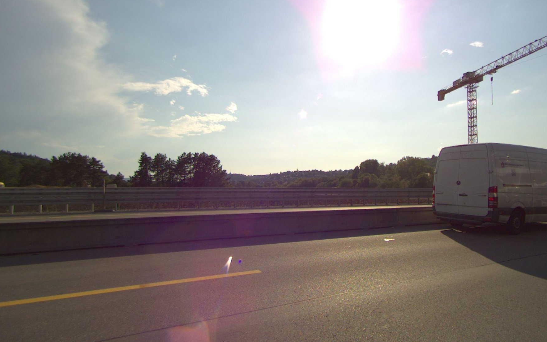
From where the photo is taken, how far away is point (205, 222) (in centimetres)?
740

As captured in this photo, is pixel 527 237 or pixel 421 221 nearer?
pixel 527 237

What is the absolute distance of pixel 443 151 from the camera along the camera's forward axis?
30.0ft

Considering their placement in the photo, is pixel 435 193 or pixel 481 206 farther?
pixel 435 193

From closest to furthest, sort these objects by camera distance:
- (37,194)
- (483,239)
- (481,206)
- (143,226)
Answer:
(143,226) < (483,239) < (481,206) < (37,194)

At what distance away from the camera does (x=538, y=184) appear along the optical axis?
950cm

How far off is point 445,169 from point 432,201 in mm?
1014

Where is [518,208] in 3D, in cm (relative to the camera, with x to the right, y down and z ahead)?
(725, 108, 895)

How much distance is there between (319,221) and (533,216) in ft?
22.0

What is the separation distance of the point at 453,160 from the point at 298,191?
10674mm

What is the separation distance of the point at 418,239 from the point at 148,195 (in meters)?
12.7

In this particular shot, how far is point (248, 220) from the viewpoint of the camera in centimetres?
789

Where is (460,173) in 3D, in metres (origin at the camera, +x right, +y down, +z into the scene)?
(5.32, 0.08, 8.62)

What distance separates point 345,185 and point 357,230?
458 inches

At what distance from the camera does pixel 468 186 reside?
27.5 feet

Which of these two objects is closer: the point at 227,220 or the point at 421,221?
the point at 227,220

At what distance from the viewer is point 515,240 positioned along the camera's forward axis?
7432 mm

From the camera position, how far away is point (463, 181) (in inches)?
335

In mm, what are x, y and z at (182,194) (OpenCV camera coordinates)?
(-4803, 1210, 16074)

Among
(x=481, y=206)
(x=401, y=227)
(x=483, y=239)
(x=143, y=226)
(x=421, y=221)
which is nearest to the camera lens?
(x=143, y=226)

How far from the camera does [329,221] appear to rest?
896cm

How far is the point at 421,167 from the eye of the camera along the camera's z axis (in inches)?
386

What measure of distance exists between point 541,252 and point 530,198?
370 centimetres
